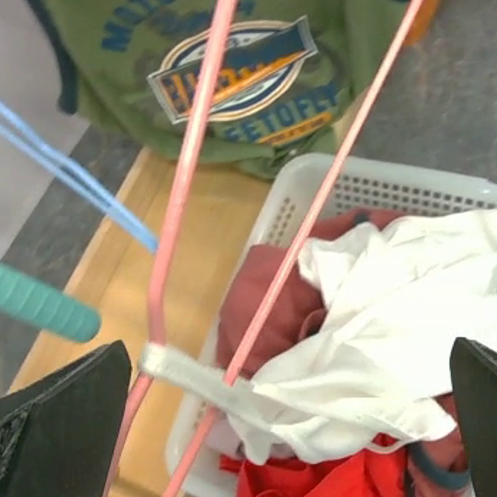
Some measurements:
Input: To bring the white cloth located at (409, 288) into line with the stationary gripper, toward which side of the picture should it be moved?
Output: left
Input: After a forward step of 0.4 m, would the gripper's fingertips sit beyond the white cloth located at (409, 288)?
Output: Yes
